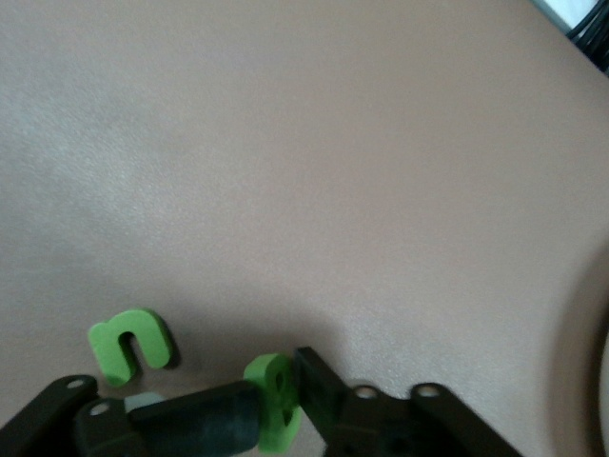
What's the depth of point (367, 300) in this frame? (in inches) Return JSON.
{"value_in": 6.3}
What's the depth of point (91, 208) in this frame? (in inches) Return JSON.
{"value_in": 5.5}
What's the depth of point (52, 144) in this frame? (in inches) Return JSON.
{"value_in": 5.4}
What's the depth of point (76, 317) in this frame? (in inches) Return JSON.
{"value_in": 5.3}
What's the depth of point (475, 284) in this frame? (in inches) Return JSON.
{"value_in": 6.8}
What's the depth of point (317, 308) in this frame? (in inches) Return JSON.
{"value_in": 6.1}
